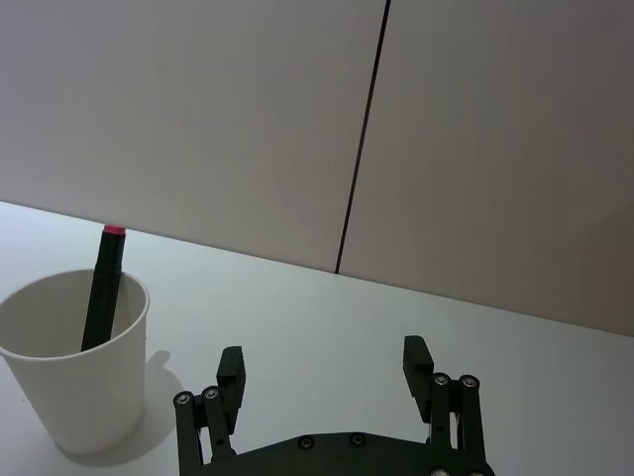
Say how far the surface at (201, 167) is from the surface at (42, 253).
Close to 248 millimeters.
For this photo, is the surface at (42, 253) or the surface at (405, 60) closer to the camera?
The surface at (405, 60) is closer.
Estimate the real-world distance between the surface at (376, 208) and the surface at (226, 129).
I get 228 millimeters.
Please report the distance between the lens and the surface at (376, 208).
Its depth is about 537 millimeters.
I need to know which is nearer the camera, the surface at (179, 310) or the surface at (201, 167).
The surface at (179, 310) is the nearer one.
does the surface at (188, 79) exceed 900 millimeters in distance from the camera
No.
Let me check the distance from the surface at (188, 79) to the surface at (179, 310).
About 289 millimeters apart.
